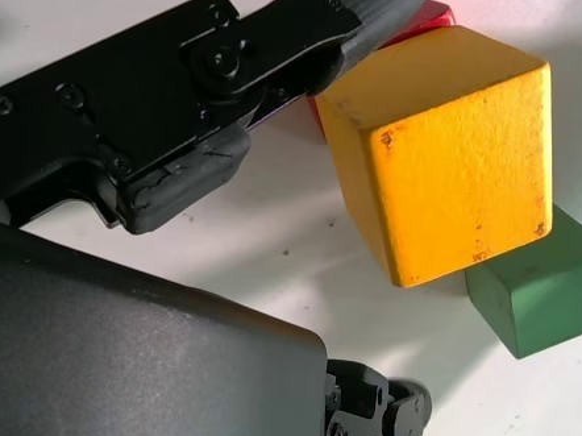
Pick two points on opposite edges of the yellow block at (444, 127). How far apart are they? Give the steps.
Real span ≈ 6.4 cm
Opposite edges: (412, 38), (491, 256)
Span in pixels = √((491 - 412)² + (256 - 38)²) = 232 px
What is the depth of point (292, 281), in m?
0.246
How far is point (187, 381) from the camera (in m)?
0.070
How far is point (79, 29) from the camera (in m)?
0.179
